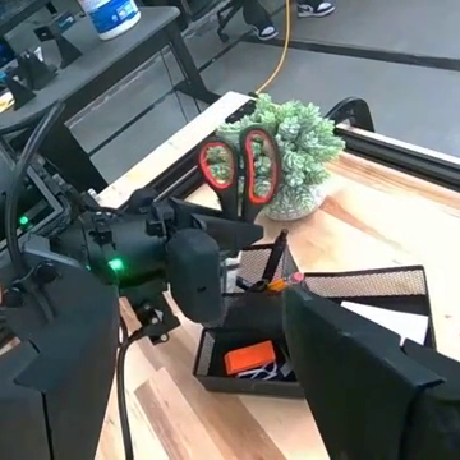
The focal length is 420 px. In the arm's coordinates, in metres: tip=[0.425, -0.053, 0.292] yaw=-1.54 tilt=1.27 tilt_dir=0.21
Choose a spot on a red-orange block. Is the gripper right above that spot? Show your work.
Red-orange block: pixel (252, 359)
Going straight down, the gripper lands: below the picture
Offset right in the picture ≈ -0.074 m
Offset up in the picture ≈ 0.151 m
Picture right, in the arm's axes = (cos(yaw), sin(yaw)) = (cos(-1.54), sin(-1.54)) = (0.031, -1.000)
Picture up, in the arm's axes = (-sin(yaw), cos(yaw)) = (1.000, 0.031)
Move = offset right * picture right + offset up * picture up = -0.074 * (0.031, -1.000) + 0.151 * (1.000, 0.031) = (0.149, 0.079) m
New position = tip + move = (0.425, -0.053) + (0.149, 0.079) = (0.574, 0.026) m
Length of the move = sqrt(0.149^2 + 0.079^2) = 0.169 m
Lined up (within 0.02 m)? 0.169 >= 0.02, so no
